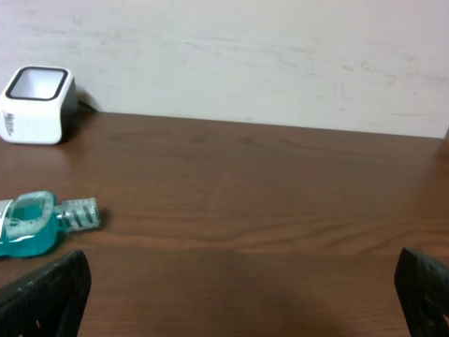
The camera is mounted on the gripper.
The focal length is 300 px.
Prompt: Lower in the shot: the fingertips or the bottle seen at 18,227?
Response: The fingertips

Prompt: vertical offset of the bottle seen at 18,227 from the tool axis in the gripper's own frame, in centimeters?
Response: Down 8.6 cm

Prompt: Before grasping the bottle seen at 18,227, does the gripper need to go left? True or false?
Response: True

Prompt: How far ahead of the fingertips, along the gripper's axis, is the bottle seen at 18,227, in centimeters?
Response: 14.4 cm

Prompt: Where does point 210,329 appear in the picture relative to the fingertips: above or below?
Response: Below

